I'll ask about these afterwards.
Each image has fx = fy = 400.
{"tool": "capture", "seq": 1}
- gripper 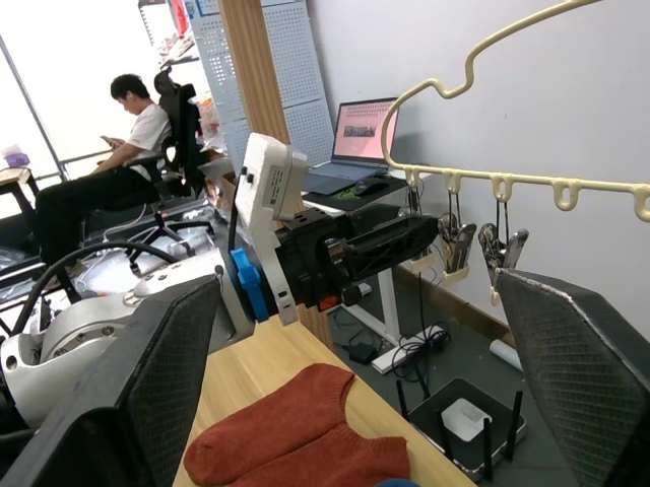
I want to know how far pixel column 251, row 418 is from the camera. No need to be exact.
43 centimetres.
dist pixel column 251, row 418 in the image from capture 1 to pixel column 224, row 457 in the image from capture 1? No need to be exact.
5 centimetres.
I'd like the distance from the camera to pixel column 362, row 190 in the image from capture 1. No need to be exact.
124 centimetres.
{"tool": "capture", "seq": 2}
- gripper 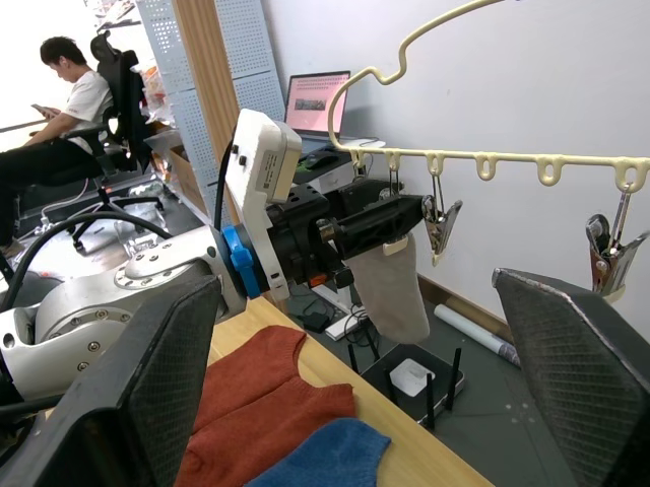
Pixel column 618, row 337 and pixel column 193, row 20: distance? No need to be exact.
52 centimetres.
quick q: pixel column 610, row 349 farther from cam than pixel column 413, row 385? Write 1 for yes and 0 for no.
0
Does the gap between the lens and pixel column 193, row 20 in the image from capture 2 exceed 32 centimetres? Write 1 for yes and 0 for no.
1
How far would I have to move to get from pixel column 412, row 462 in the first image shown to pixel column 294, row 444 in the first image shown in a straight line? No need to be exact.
12 centimetres.
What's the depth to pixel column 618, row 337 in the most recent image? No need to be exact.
7 centimetres.
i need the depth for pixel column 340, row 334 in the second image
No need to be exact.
139 centimetres.
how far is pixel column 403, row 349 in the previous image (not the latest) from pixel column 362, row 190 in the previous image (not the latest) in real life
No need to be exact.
60 centimetres.
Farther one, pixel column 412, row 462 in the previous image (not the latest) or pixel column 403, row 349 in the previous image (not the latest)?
Pixel column 403, row 349 in the previous image (not the latest).
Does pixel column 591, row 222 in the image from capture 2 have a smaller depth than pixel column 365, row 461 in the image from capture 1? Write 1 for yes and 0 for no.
1
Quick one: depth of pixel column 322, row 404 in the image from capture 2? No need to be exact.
40 centimetres.
